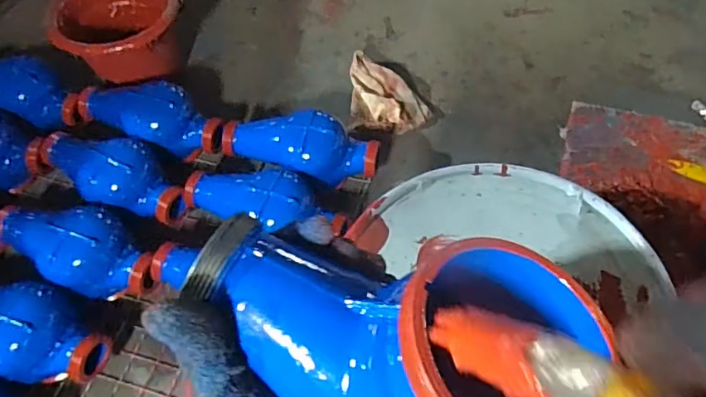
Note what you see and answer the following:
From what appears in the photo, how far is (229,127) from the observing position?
0.870m

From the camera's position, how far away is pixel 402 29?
1.078 meters

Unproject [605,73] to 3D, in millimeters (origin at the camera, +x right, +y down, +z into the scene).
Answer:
(473, -235, 971)

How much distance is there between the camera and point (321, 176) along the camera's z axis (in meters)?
0.832

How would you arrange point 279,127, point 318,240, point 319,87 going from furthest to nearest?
1. point 319,87
2. point 279,127
3. point 318,240

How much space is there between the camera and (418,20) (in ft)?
3.578

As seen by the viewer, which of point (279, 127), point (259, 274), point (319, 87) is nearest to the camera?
point (259, 274)

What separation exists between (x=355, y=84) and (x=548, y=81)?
36.1 cm

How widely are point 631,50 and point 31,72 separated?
3.575 ft

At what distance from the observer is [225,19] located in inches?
44.87

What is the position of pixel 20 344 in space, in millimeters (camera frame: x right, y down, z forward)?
(-410, 178, 711)

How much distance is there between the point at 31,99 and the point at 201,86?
277mm

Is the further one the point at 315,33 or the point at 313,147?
the point at 315,33

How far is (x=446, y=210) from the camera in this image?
1.651 ft

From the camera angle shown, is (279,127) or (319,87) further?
(319,87)

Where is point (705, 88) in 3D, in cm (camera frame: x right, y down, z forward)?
(63.4, -19.8, 92.3)

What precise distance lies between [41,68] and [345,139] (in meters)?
0.560

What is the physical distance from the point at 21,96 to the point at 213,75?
31.6 centimetres

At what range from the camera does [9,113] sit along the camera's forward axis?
93.0 cm

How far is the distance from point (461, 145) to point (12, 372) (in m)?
0.717

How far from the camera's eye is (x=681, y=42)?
0.981 meters

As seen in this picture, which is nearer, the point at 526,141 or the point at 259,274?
the point at 259,274

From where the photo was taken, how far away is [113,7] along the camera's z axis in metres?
1.025
